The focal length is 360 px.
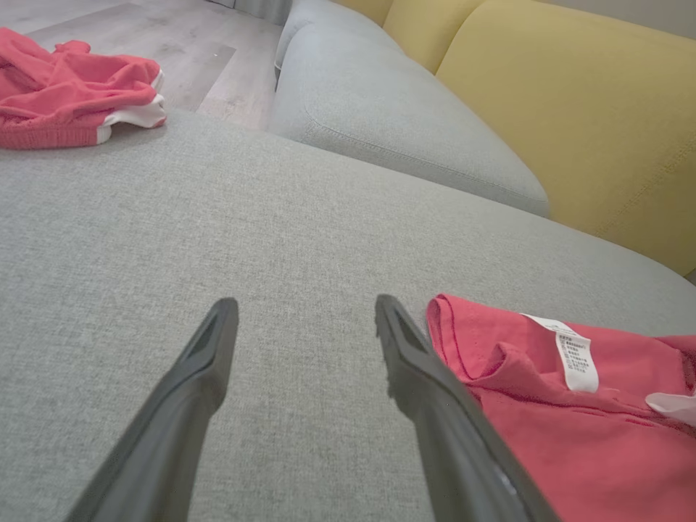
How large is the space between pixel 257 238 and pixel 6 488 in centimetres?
17.3

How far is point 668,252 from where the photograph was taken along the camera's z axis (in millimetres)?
761

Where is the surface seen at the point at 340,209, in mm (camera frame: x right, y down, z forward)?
(-7, -43, 303)

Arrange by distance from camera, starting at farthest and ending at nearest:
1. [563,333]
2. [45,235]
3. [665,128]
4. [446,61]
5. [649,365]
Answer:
[446,61] → [665,128] → [649,365] → [563,333] → [45,235]

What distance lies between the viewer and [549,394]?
20.0 centimetres

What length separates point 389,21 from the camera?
7.774ft

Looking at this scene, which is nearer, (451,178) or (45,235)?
(45,235)

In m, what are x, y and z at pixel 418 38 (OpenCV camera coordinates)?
(0.337, -1.076, 1.787)

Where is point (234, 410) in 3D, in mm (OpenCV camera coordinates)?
(-50, 67, 150)

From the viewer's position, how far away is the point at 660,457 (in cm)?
20.7

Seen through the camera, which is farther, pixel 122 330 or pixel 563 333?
pixel 563 333

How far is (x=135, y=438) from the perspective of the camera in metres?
0.056

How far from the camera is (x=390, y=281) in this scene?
0.828 feet

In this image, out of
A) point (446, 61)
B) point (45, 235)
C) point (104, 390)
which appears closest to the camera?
point (104, 390)

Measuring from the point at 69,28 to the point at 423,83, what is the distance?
1580 mm

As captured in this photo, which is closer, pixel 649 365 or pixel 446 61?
pixel 649 365

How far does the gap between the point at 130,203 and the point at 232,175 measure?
8.9 cm

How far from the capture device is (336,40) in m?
1.133

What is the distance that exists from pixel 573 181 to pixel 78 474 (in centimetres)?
92.2

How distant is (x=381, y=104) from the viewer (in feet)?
2.339

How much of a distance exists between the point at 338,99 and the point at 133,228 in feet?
1.832

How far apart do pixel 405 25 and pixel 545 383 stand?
7.535 ft

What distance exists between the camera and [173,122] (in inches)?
12.83
